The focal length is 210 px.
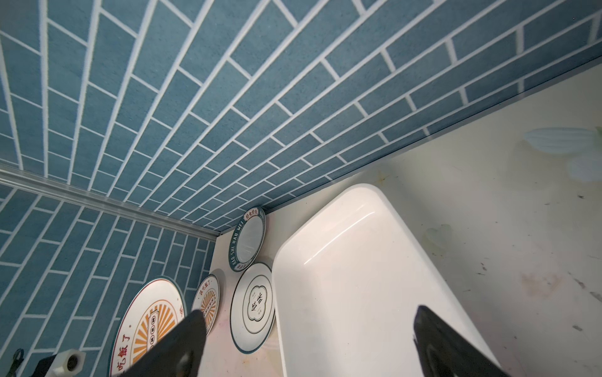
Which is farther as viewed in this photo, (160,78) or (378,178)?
(378,178)

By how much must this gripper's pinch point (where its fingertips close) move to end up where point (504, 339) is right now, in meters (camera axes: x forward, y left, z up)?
(0.130, -0.212, -0.090)

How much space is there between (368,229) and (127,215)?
730mm

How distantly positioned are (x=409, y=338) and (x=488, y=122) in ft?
0.998

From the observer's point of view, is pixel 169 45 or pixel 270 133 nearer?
pixel 169 45

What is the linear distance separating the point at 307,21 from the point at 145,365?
0.991 ft

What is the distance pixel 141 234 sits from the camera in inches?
26.84

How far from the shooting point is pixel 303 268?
0.426 m

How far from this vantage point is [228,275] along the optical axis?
65.5 cm

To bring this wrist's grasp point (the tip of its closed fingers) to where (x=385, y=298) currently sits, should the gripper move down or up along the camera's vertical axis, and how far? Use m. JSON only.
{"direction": "down", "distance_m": 0.086}

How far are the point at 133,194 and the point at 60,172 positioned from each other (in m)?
0.147

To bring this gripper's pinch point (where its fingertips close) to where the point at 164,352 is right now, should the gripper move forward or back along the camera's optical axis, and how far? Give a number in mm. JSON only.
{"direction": "back", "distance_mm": 25}

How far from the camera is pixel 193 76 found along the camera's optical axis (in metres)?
0.303

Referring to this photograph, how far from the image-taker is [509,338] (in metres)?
0.222

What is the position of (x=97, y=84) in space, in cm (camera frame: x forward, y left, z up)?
(31.8, 31.4, 15.8)

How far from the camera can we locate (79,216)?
0.589m

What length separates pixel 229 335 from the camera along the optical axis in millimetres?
546

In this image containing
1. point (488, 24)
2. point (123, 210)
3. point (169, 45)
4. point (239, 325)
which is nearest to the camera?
point (488, 24)

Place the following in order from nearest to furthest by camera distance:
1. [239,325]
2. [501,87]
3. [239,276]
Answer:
[501,87]
[239,325]
[239,276]

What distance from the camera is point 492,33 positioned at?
0.815 ft

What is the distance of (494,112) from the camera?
1.012 feet

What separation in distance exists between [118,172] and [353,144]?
1.828ft

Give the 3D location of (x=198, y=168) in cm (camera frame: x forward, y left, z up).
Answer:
(49.2, 25.0, 6.1)

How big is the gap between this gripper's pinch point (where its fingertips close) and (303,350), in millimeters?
309

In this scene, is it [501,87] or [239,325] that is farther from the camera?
[239,325]

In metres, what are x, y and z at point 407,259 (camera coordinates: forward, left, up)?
(0.310, -0.147, -0.084)

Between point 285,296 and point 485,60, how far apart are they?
443 millimetres
